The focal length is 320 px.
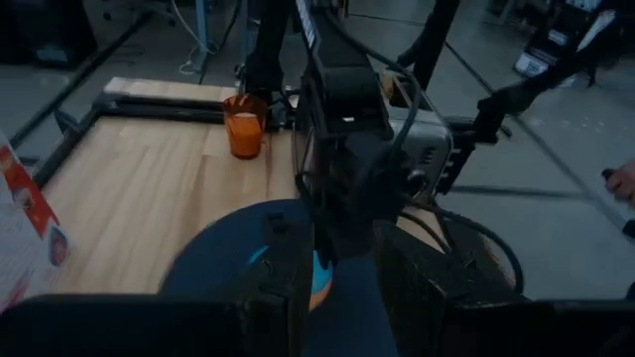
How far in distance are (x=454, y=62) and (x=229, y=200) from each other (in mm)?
3810

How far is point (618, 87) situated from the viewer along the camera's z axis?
3.891 metres

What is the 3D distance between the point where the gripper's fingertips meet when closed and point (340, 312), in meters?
0.402

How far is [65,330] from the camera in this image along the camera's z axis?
0.034 meters

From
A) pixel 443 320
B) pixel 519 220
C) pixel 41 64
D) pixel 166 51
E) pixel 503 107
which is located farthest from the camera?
pixel 166 51

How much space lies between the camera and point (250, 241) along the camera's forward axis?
54.1cm

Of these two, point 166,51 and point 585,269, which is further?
point 166,51

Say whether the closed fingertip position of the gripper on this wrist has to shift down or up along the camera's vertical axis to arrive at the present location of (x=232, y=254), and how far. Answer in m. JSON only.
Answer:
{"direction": "down", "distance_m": 0.098}

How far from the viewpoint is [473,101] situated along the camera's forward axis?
3013 millimetres

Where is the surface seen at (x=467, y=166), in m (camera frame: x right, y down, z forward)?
(1.062, -0.112, 2.297)

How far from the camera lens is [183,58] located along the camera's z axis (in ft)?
9.911

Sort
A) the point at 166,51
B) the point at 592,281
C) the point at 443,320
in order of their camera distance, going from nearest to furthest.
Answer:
the point at 443,320
the point at 592,281
the point at 166,51

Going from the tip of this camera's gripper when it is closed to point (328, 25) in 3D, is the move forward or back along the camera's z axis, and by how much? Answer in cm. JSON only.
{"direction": "forward", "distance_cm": 24.8}

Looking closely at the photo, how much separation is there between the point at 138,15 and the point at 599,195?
4739mm

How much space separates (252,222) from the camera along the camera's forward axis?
56.9cm

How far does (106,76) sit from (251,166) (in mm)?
2606

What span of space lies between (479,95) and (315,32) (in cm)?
327.6

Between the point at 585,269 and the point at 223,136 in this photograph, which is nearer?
the point at 223,136

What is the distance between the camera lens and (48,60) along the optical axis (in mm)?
2589

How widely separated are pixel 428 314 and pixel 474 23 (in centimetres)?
611.4

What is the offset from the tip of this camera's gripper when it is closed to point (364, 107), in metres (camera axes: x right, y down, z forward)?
(0.037, -0.097, 0.229)

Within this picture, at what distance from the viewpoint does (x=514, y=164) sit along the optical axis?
7.868ft

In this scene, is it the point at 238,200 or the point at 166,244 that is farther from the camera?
the point at 238,200

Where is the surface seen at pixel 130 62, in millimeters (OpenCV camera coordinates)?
(-1676, -1052, 2819)

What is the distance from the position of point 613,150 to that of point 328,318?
343.3 cm

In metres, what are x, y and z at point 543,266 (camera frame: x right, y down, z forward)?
(1.201, 0.455, 1.710)

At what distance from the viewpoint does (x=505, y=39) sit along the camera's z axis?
4684 mm
